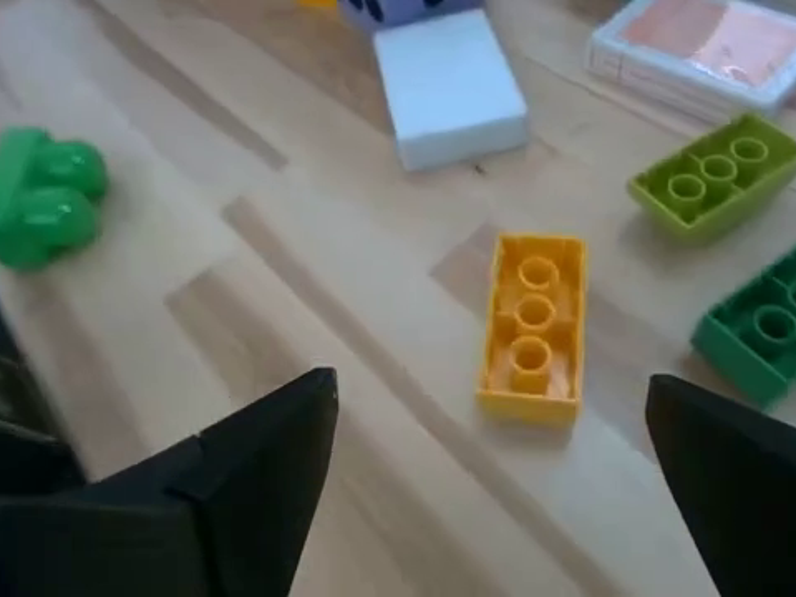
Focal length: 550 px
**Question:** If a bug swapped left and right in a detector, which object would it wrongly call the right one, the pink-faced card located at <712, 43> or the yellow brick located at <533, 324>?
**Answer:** The yellow brick

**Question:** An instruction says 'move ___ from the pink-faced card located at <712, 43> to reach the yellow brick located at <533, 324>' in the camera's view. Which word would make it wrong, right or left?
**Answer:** Right

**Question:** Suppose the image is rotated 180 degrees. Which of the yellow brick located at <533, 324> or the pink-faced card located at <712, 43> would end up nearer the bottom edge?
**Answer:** The pink-faced card

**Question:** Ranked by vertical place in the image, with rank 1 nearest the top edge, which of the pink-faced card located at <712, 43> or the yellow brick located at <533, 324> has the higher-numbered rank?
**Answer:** The yellow brick

